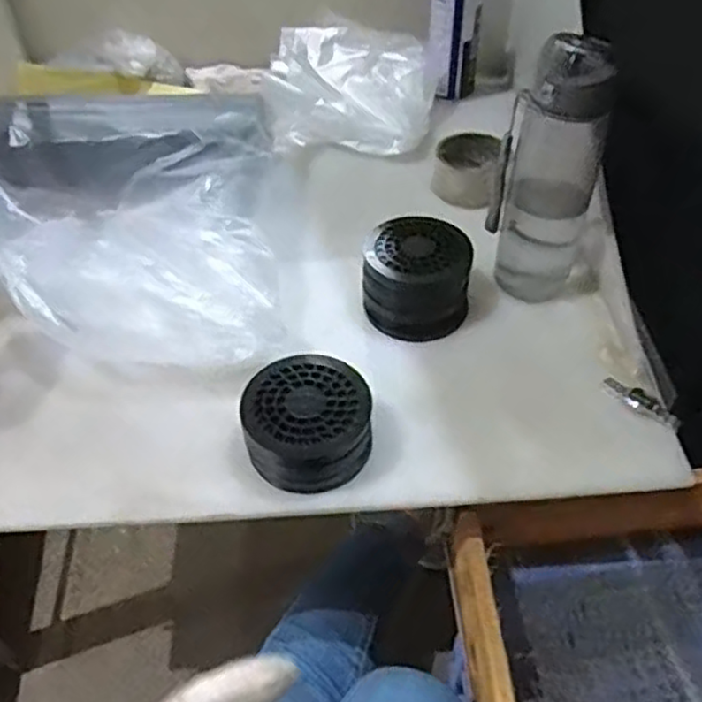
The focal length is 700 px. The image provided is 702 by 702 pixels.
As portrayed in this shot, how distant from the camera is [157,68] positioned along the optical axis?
866 mm

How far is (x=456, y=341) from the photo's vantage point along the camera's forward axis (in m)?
0.65

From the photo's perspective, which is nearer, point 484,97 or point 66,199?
point 66,199

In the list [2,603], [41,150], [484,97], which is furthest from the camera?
[484,97]

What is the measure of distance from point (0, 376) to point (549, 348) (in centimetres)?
48.6

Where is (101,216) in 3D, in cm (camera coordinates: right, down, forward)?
(-25.6, -13.8, 72.3)

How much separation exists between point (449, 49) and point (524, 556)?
1.986ft

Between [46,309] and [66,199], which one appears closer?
[46,309]

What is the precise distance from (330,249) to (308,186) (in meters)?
0.09

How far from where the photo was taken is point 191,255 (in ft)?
2.04

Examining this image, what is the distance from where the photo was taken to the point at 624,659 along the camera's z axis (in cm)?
80.7

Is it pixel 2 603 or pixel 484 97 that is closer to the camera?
pixel 2 603

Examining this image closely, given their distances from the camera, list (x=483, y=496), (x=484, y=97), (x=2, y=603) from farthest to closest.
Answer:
(x=484, y=97), (x=2, y=603), (x=483, y=496)

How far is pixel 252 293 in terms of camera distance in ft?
2.04

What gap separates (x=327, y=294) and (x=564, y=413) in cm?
24.8

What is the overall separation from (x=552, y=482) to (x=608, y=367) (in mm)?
133

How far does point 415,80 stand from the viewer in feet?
2.87

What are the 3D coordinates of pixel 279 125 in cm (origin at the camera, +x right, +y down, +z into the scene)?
(-8.0, -25.4, 79.3)

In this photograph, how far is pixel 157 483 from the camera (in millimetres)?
539

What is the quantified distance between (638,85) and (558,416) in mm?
514

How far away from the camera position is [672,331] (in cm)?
78.9

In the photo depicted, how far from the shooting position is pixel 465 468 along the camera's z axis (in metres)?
0.56

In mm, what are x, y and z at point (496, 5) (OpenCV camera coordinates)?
(188, -445, 909)
